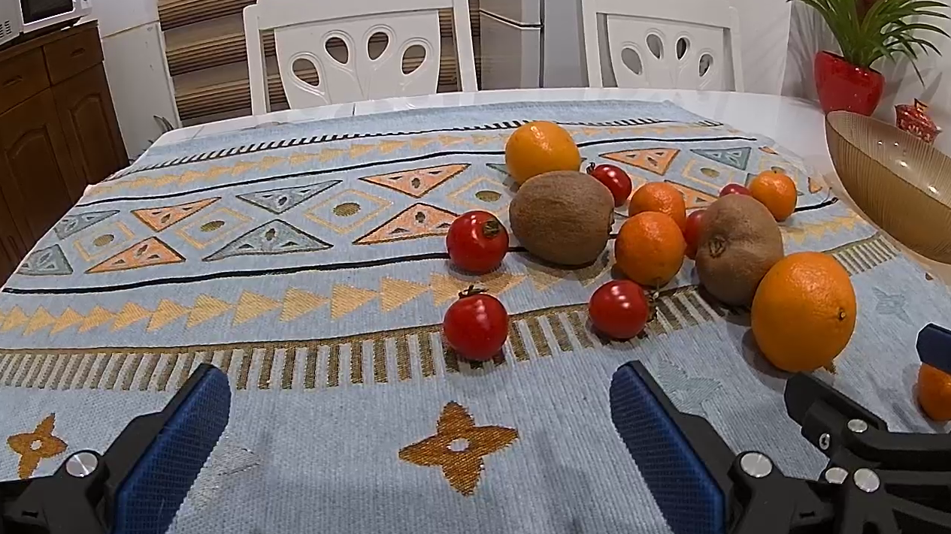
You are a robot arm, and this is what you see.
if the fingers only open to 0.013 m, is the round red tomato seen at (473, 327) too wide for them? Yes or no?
Yes.
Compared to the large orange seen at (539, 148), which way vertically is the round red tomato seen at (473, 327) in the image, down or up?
down
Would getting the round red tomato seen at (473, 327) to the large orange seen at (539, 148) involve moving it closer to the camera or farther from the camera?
farther
